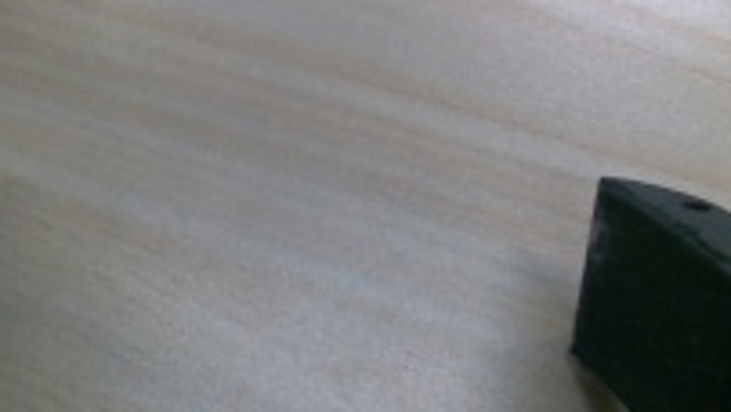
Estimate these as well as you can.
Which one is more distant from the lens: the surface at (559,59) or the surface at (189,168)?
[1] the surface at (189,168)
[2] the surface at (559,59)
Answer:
2
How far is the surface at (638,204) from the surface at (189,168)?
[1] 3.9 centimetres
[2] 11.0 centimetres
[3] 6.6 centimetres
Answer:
3
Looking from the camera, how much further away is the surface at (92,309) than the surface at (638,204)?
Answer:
2.2 centimetres.
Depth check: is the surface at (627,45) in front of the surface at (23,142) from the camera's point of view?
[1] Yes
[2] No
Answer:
2
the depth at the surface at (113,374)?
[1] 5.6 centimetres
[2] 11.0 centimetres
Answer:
2
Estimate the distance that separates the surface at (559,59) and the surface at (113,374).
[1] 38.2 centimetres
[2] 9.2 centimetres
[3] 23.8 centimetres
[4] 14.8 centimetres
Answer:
2
